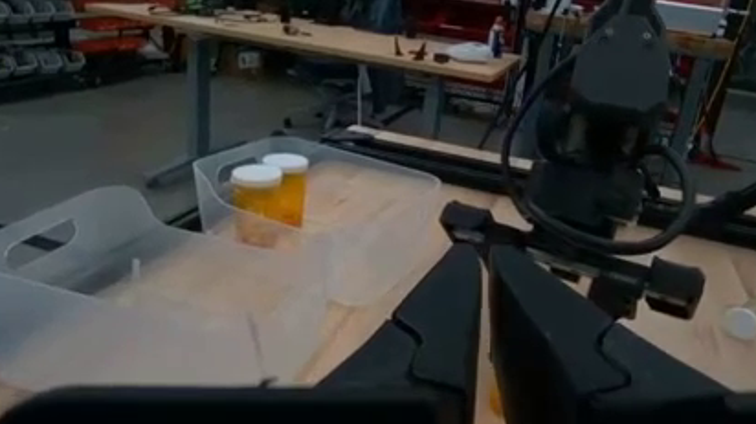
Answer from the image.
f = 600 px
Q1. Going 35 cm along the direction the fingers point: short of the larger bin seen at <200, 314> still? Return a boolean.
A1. false

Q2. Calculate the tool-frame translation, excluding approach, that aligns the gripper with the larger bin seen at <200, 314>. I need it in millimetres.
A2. left by 137 mm, down by 124 mm

